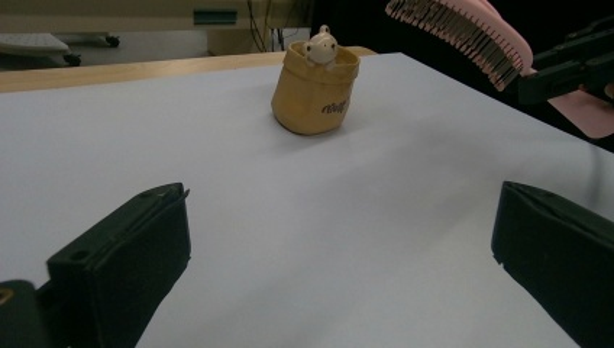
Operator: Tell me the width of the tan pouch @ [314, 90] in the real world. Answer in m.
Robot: 0.074 metres.
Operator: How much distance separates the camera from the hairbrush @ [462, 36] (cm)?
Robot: 23.5 centimetres.
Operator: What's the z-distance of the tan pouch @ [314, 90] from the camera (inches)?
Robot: 11.9 inches.
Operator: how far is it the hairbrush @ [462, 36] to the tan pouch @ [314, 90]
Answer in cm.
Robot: 13.0 centimetres.
